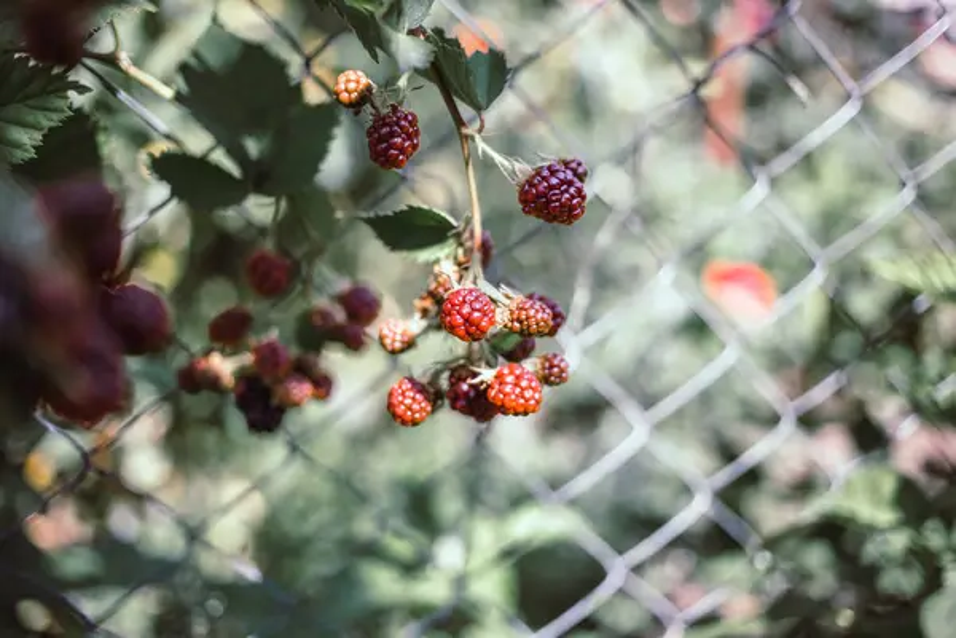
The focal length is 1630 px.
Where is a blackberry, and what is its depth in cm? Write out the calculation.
Position in the image: (553, 195)
Edges: (521, 185), (585, 204)
Size in the image = sqrt((585 - 521)**2 + (204 - 185)**2) = 67 px
Real size ~ 1.7 cm
Distance = focal length * real size / size in the image = 1630 * 1.7 / 67 = 41.4 cm
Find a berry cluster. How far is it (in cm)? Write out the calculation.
Position in the image: (268, 356)
Edges: (187, 393), (367, 287)
Size in the image = sqrt((367 - 187)**2 + (393 - 287)**2) = 209 px
Real size ~ 6.8 cm
Distance = focal length * real size / size in the image = 1630 * 6.8 / 209 = 53.0 cm
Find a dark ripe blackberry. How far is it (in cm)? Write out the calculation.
Position in the image: (137, 319)
Edges: (104, 287), (164, 348)
Size in the image = sqrt((164 - 104)**2 + (348 - 287)**2) = 86 px
Real size ~ 1.9 cm
Distance = focal length * real size / size in the image = 1630 * 1.9 / 86 = 36.0 cm
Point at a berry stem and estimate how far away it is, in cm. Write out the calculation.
Position in the image: (469, 171)
Edges: (435, 63), (481, 278)
Size in the image = sqrt((481 - 435)**2 + (278 - 63)**2) = 220 px
Real size ~ 5.9 cm
Distance = focal length * real size / size in the image = 1630 * 5.9 / 220 = 43.7 cm
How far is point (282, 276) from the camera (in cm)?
53.2
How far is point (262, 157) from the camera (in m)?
0.510
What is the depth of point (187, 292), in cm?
61.6
